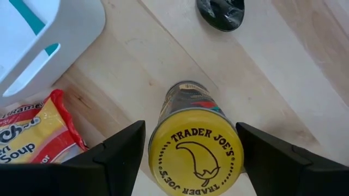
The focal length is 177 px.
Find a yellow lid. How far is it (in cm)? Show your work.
Position in the image: (195, 155)
Edge pixels: (149, 152), (243, 152)
Size in the image = 243 - 149 = 94 px
Real size ≈ 4.5 cm
Distance = focal length * real size / size in the image = 177 * 4.5 / 94 = 8.5 cm
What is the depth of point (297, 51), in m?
0.173
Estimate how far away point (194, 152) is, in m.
0.083
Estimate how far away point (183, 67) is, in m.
0.181
